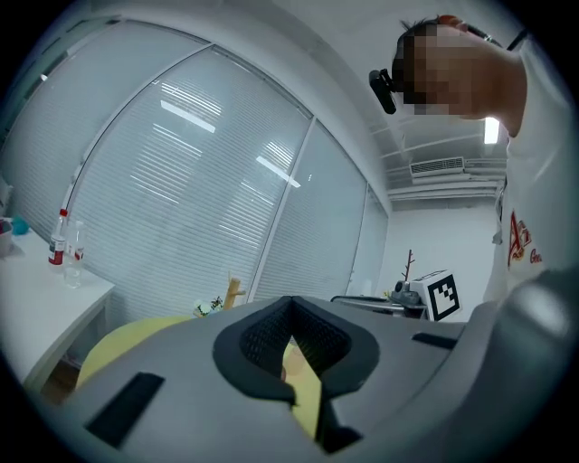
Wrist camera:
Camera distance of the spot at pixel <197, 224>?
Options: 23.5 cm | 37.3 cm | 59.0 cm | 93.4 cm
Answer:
59.0 cm
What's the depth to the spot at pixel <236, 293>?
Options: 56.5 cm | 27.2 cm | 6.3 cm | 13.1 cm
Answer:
27.2 cm
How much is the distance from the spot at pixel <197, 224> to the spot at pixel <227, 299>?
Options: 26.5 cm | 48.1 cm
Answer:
48.1 cm
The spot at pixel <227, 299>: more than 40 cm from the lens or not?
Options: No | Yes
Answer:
No
